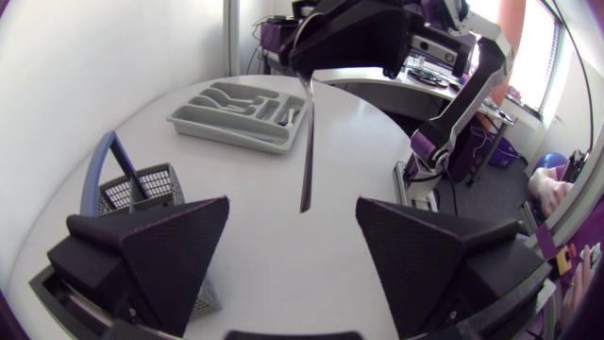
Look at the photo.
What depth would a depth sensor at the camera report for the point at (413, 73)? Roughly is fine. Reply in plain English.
Along the camera's viewing axis, the point at (413, 73) is 126 cm out.

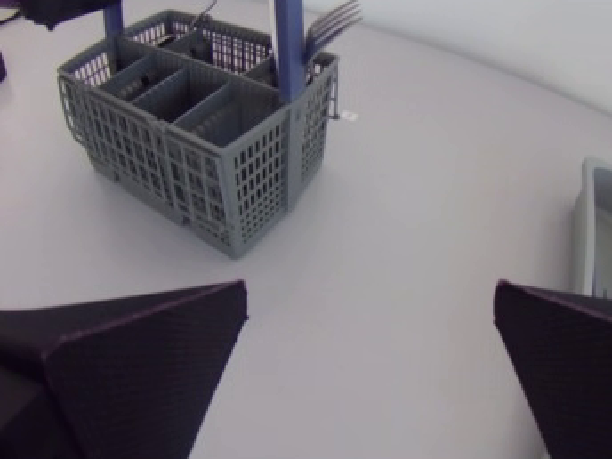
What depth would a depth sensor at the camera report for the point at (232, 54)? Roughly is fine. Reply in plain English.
Along the camera's viewing axis, the point at (232, 54) is 35 cm out.

